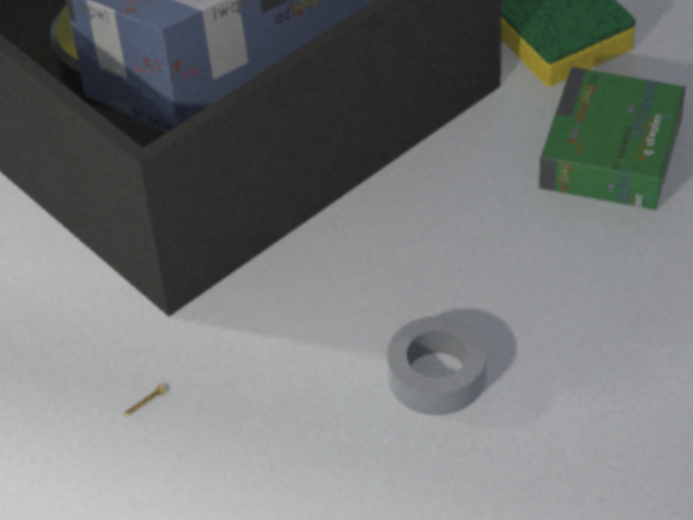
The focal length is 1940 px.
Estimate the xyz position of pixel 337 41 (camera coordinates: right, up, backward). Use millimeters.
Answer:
(-5, 117, -1042)

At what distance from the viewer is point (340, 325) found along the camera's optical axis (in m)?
1.063

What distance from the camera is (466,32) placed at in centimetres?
112.4

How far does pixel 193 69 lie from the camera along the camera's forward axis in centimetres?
106.2

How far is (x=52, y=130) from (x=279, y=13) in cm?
14.4

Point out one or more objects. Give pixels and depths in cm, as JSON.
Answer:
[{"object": "box", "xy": [226, 3], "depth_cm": 106.2}]

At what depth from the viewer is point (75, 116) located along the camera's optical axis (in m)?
1.014

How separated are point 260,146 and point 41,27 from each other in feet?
0.832

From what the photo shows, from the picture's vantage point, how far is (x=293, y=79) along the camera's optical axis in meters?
1.033

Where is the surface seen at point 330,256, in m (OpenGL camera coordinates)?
(-0.009, 0.002, -1.097)

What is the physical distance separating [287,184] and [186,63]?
0.087m

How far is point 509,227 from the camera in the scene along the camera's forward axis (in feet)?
3.622

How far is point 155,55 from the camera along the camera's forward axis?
41.43 inches

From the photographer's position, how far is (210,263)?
3.518ft
